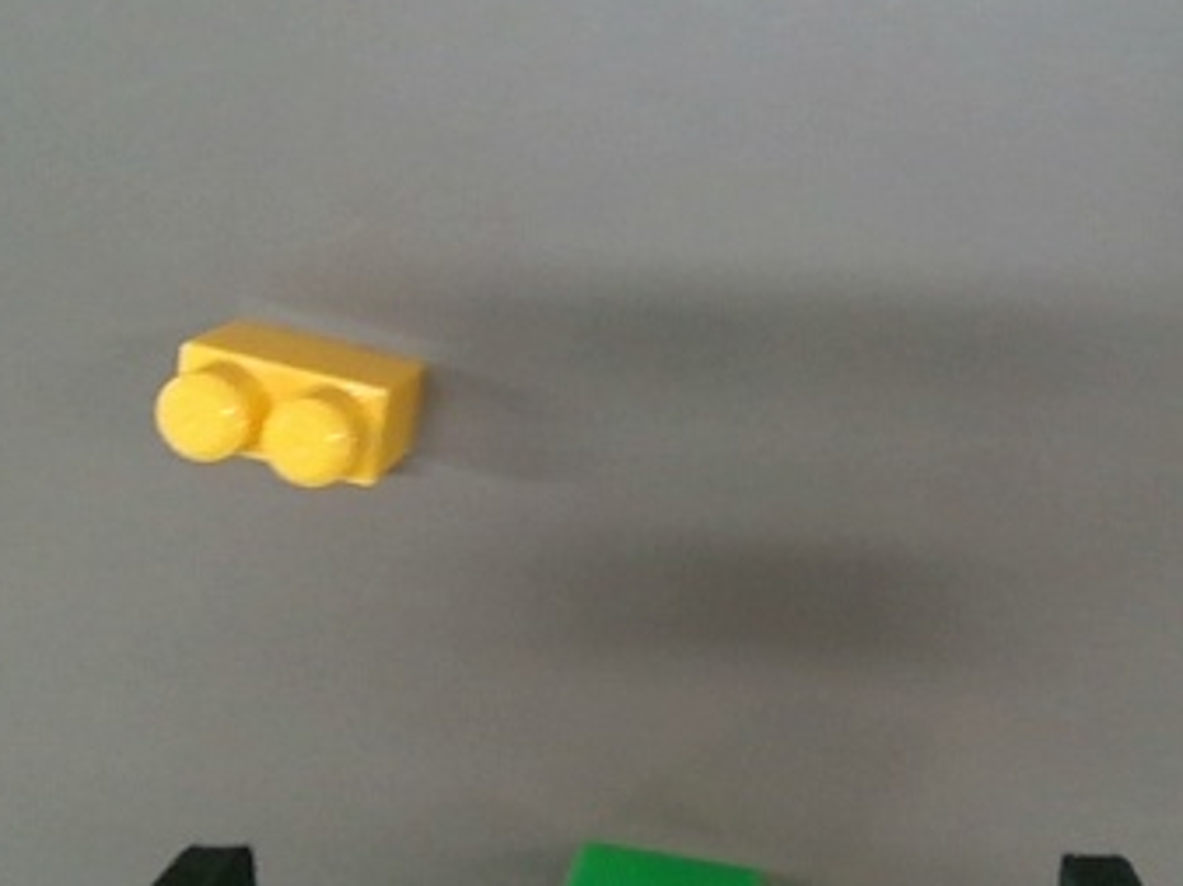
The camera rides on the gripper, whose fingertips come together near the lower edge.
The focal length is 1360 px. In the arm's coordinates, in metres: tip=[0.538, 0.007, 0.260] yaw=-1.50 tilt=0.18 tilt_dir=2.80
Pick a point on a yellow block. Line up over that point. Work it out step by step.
Yellow block: at (323, 407)
Going straight down, the gripper lands at: (778, 350)
Offset right in the picture ≈ -0.127 m
Offset up in the picture ≈ -0.004 m
Picture right, in the arm's axes = (cos(yaw), sin(yaw)) = (cos(-1.50), sin(-1.50)) = (0.071, -0.997)
Picture up, in the arm's axes = (-sin(yaw), cos(yaw)) = (0.997, 0.071)
Move = offset right × picture right + offset up × picture up = -0.127 × (0.071, -0.997) + (-0.004) × (0.997, 0.071) = (-0.013, 0.126) m
Goal = tip + move = (0.538, 0.007) + (-0.013, 0.126) = (0.525, 0.133) m
Distance to move = √((-0.013)² + 0.126²) = 0.127 m
Lined up to begin with (within 0.02 m)? 0.127 ≥ 0.02, so no
